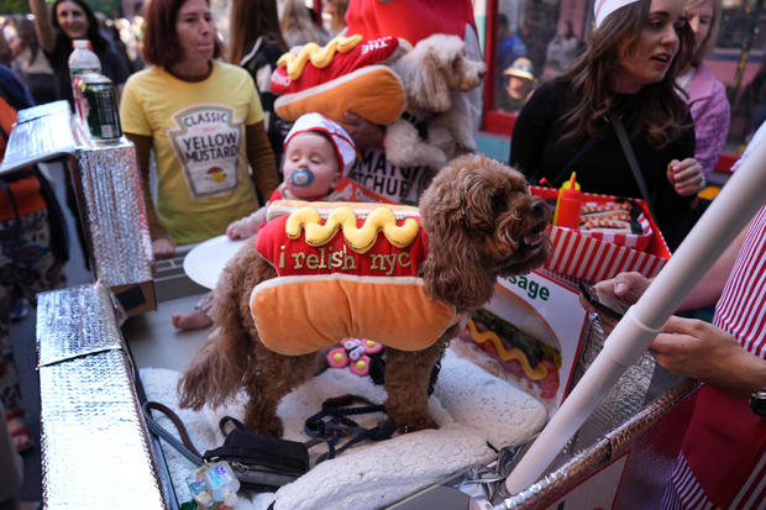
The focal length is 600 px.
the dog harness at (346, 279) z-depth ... 0.93 meters.
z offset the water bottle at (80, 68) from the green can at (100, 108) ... 0.19 meters.
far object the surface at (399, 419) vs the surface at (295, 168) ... The surface at (295, 168).
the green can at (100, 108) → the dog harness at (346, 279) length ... 0.64 meters.
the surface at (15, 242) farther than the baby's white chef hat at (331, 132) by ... 0.37 meters.
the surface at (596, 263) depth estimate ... 0.95 meters.
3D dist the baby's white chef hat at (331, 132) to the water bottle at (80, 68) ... 0.61 meters.
